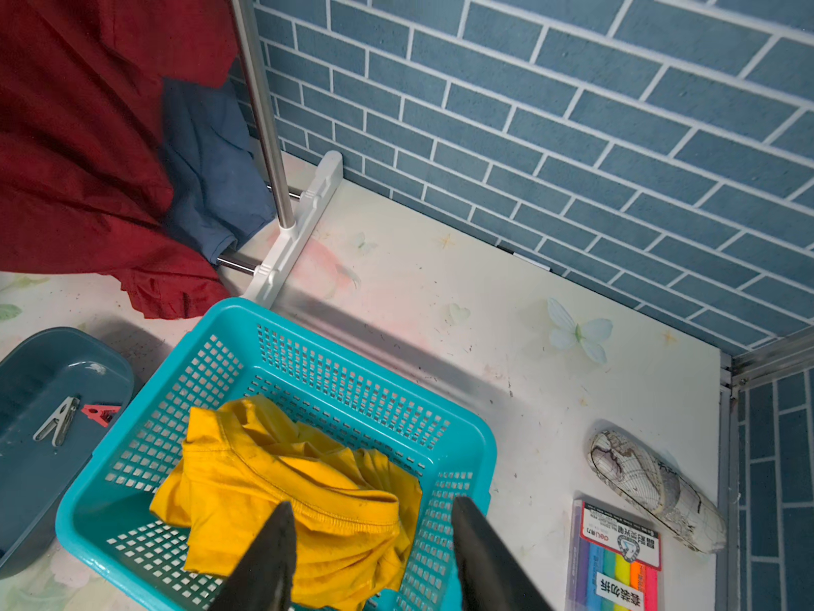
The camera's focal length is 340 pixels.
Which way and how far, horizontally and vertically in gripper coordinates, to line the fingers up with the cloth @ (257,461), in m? The gripper should go 0.108 m left and 0.178 m down.
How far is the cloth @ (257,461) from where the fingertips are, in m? 0.273 m from the fingertips.
